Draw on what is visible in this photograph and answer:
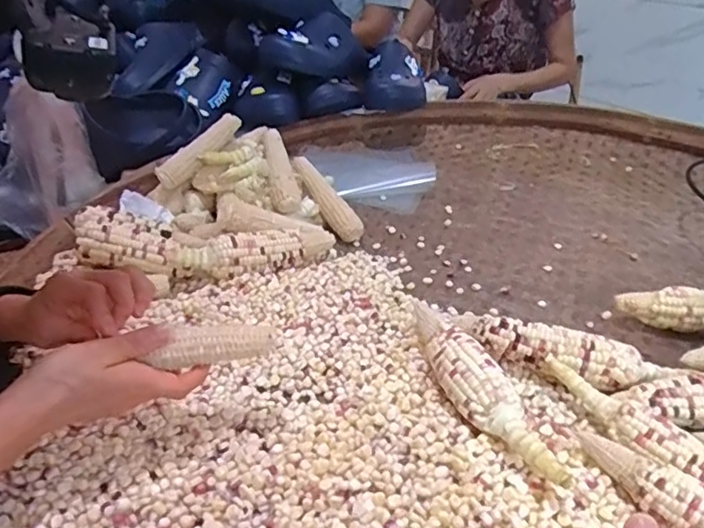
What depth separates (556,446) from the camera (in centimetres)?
47.6

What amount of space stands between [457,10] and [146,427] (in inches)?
55.40

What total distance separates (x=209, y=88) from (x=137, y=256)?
45.4 centimetres

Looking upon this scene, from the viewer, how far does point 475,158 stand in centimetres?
105.2

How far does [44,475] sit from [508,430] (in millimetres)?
367

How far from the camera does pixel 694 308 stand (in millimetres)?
598

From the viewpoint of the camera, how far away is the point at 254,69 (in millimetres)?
1068

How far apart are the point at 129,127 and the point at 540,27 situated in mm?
1078

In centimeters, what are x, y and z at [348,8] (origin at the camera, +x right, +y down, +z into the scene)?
(-1.1, -83.2, 184.2)

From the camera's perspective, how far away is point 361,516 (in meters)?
0.407

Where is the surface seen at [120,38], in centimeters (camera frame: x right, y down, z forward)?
(-40.1, -39.2, 98.2)

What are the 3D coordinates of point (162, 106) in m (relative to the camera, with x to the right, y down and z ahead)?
(-0.302, -0.250, 0.899)

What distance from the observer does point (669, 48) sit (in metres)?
2.207

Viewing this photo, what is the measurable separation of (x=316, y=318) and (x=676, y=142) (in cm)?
78.1

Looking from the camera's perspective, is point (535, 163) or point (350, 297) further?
point (535, 163)

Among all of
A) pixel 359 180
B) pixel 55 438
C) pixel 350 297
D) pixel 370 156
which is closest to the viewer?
pixel 55 438

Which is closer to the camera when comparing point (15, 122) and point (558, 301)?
point (558, 301)

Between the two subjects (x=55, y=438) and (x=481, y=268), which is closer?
(x=55, y=438)

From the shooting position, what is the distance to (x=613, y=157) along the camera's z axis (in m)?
1.044

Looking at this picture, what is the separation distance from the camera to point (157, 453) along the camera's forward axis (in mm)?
466

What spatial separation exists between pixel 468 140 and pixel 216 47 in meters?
0.499

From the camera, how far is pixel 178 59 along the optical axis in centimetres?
104.1

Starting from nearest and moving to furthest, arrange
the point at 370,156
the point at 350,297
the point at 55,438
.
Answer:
the point at 55,438
the point at 350,297
the point at 370,156
